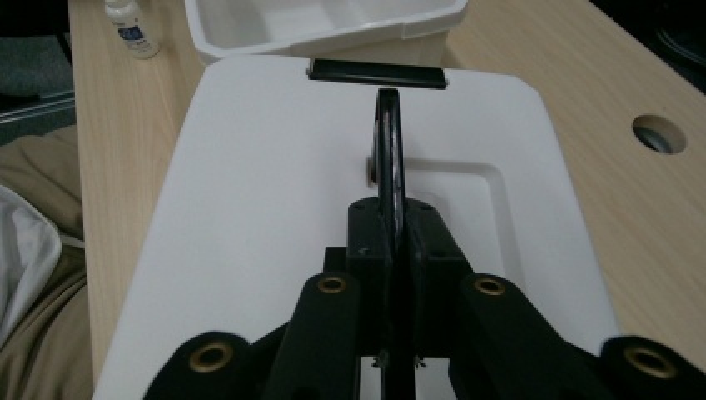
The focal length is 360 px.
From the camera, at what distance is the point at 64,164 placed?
0.415m

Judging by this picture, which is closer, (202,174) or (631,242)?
(202,174)

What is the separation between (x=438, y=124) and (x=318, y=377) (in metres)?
0.149

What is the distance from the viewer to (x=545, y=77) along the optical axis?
0.387 m

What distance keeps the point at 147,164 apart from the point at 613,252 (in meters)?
0.404

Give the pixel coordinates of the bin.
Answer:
(275, 37)

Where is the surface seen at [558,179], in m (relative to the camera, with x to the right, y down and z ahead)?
(0.096, -0.009, 0.167)

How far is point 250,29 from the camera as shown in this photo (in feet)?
1.360

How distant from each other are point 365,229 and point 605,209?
1.009ft

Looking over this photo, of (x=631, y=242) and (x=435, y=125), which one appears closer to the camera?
(x=435, y=125)

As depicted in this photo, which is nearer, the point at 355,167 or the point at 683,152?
the point at 355,167

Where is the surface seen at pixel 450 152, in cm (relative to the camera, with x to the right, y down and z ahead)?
(4.6, -2.2, 17.1)

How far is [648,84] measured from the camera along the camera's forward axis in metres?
0.384

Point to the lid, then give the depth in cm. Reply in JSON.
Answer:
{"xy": [268, 185], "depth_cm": 15.8}

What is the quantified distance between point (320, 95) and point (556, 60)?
34.3cm

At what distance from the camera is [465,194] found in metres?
0.168

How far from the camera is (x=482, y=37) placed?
0.419m

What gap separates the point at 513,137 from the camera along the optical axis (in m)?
0.178

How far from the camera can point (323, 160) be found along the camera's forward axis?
0.167 m
